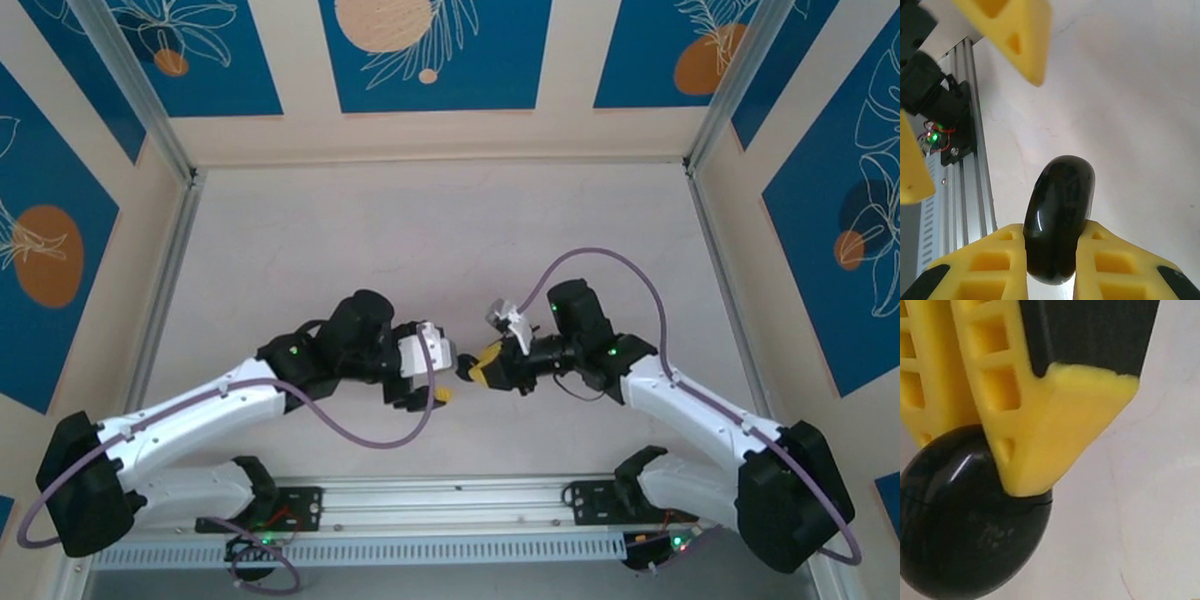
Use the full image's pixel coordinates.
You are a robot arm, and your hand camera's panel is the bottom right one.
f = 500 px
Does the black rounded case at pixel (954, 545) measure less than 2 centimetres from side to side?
no
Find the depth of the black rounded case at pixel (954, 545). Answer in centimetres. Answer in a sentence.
From where the picture was taken, the black rounded case at pixel (954, 545) is about 11.9 centimetres away.
